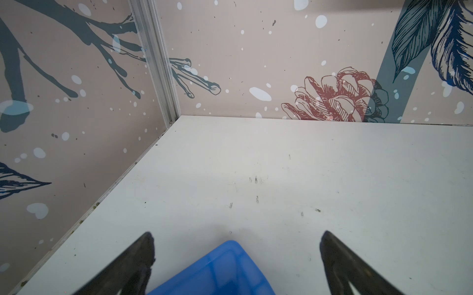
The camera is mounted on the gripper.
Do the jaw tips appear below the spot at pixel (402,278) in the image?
no
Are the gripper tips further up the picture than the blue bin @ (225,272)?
yes
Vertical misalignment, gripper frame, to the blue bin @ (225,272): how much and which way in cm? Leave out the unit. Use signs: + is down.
+7.0
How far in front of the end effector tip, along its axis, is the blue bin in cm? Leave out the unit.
2.0
